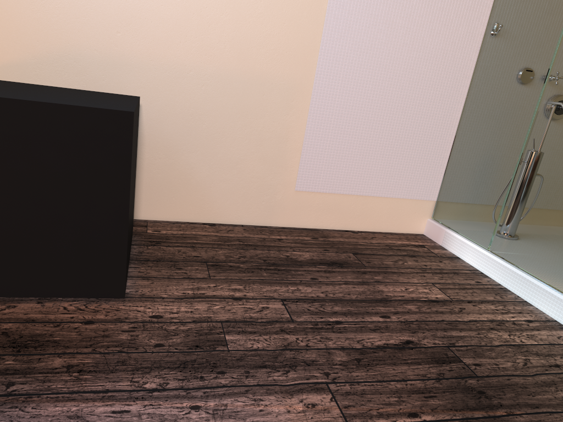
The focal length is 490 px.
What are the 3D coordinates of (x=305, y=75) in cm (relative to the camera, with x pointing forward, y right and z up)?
(298, 15, 95)

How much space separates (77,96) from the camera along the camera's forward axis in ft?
6.66

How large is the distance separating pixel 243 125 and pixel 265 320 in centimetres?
141

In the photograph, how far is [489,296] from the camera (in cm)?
260

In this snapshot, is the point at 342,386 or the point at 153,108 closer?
the point at 342,386

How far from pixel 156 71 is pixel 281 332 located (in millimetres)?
1702

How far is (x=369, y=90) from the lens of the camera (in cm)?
310

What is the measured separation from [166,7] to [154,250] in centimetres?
134

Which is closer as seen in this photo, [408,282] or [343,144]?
[408,282]

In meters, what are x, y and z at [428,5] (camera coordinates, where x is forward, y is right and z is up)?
(3.00, 0.90, 1.39)

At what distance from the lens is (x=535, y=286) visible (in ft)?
8.35

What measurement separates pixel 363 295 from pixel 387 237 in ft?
3.56

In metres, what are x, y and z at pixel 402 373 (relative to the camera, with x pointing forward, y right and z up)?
(1.78, 0.44, -0.52)

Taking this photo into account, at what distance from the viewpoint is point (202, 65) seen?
111 inches

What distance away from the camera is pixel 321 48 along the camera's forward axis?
2.94 meters

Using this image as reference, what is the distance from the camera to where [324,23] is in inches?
114

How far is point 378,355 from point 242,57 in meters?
1.89

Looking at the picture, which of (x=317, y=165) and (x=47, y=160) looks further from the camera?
(x=317, y=165)

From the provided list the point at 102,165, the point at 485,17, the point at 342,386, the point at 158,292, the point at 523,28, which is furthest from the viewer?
the point at 485,17

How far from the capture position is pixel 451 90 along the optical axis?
3229mm

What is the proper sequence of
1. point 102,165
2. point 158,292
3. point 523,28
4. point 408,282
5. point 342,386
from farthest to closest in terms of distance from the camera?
point 523,28 → point 408,282 → point 158,292 → point 102,165 → point 342,386

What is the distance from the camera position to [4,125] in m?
1.68

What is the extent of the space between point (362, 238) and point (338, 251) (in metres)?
0.39
